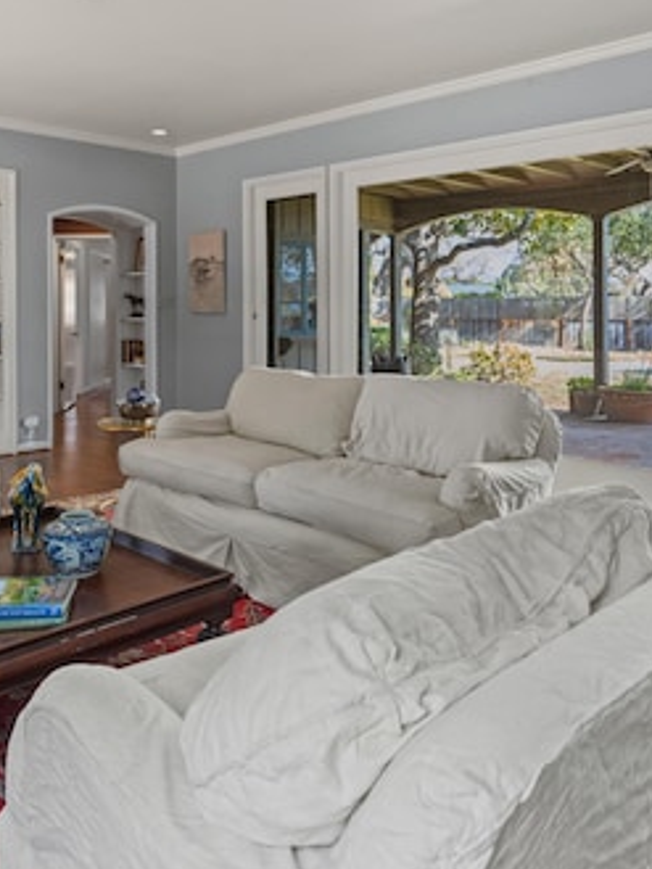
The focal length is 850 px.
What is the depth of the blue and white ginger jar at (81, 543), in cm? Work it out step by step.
Opposite edges: (42, 540), (111, 540)
Real span ≈ 20.6 cm
Span in the image = 111 − 42 = 69 px
Depth = focal length × real span ÷ span in the image = 850 × 20.6 ÷ 69 = 253.8 cm
